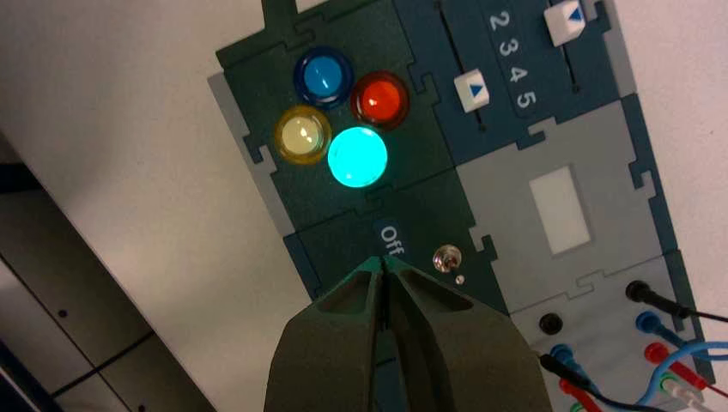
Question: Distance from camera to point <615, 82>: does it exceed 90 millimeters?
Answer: yes

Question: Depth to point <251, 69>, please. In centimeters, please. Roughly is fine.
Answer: approximately 20 centimeters

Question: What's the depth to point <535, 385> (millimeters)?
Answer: approximately 69 millimeters

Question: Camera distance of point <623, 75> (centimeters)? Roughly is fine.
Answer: approximately 20 centimeters

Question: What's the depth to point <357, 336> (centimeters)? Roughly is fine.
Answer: approximately 8 centimeters

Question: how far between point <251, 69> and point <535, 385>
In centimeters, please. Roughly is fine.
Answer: approximately 19 centimeters

